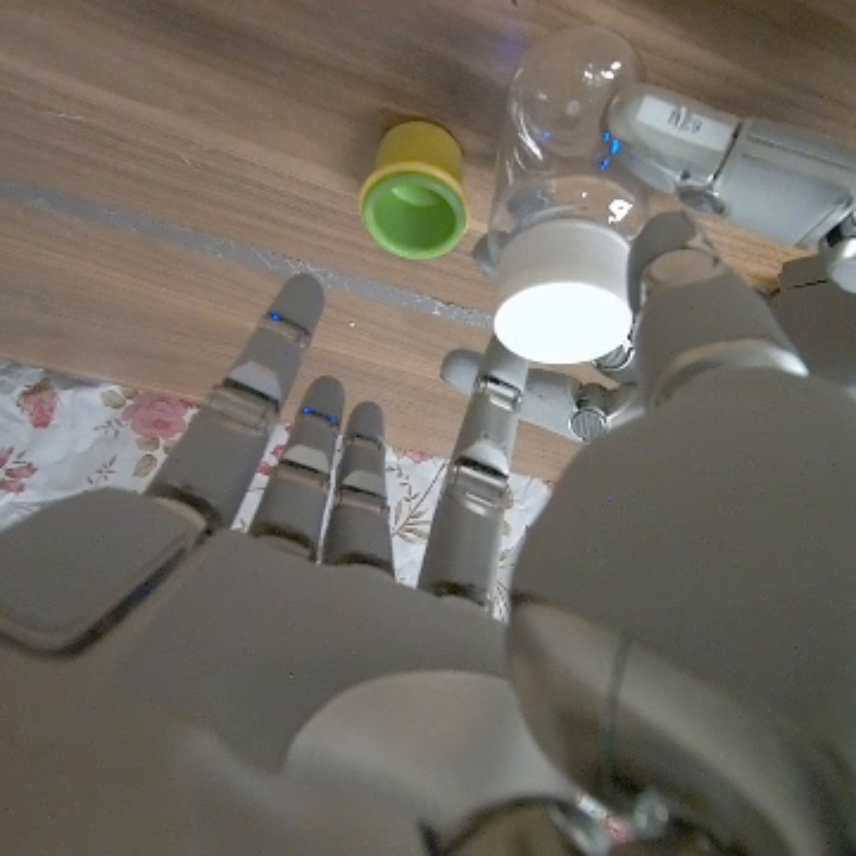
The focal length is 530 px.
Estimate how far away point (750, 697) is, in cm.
4.0
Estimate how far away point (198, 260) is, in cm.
35.6
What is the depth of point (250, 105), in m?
0.252
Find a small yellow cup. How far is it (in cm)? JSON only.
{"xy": [412, 189], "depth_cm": 25.6}
